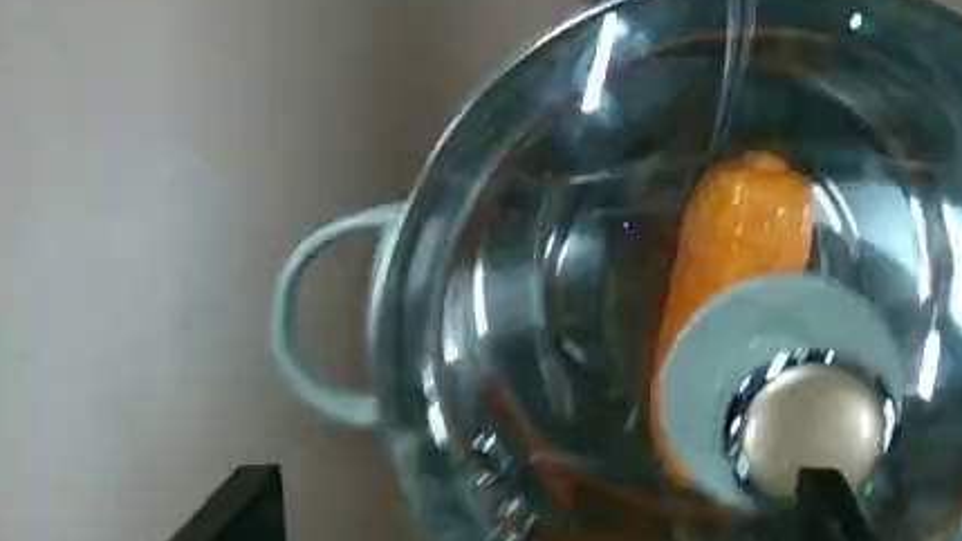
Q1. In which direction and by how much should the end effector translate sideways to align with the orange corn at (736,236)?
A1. Right 2.3 inches

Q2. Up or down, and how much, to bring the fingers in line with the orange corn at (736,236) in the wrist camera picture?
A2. Up 0.6 inches

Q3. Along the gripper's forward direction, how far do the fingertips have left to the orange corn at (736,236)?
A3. 6.7 inches

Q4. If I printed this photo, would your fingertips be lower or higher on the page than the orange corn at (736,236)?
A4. Lower

